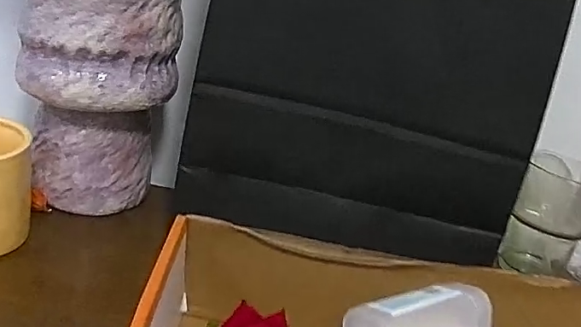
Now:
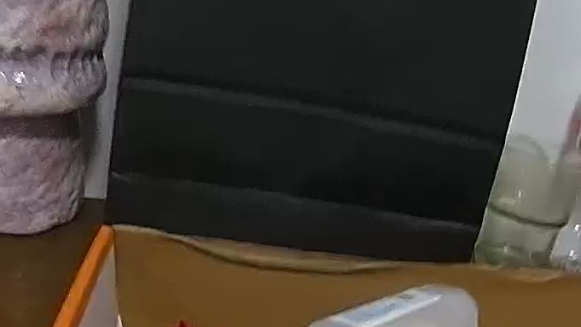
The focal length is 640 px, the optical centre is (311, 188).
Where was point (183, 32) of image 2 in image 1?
[252, 48]
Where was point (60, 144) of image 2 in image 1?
[133, 138]
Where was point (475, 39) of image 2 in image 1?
[509, 69]
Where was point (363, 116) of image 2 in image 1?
[406, 131]
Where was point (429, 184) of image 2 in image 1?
[461, 195]
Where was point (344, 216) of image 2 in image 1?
[384, 218]
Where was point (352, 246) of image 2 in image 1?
[390, 245]
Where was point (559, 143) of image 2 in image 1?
out of view
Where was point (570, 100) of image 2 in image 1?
out of view
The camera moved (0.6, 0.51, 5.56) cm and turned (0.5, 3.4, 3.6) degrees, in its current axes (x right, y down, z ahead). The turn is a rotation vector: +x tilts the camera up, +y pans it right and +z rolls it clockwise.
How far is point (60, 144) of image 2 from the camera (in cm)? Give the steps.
Same point in image 1: (133, 138)
Lens distortion: too large to triangulate
Estimated depth ≈ 43.6 cm
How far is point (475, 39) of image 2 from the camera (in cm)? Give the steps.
Same point in image 1: (509, 69)
Lens distortion: too large to triangulate
Estimated depth ≈ 38.7 cm
